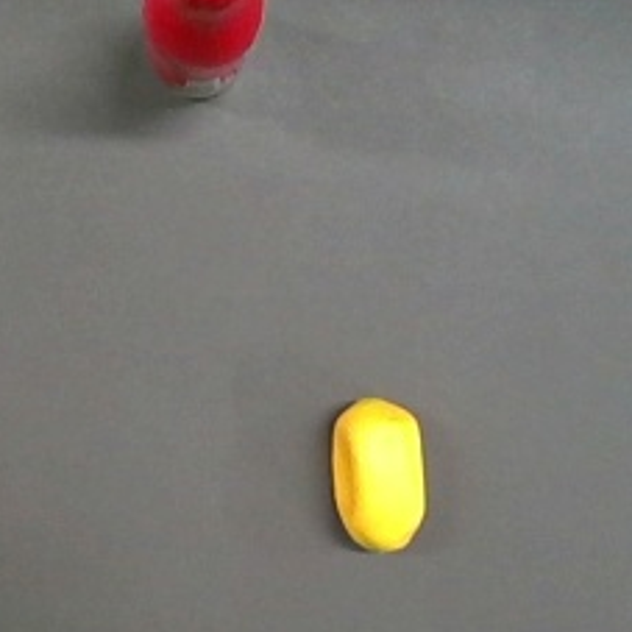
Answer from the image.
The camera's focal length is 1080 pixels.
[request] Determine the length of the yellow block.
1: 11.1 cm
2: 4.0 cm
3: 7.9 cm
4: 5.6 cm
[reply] 3
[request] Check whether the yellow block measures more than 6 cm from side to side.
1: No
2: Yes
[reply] 1
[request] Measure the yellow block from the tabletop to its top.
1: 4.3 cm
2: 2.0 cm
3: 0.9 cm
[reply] 1
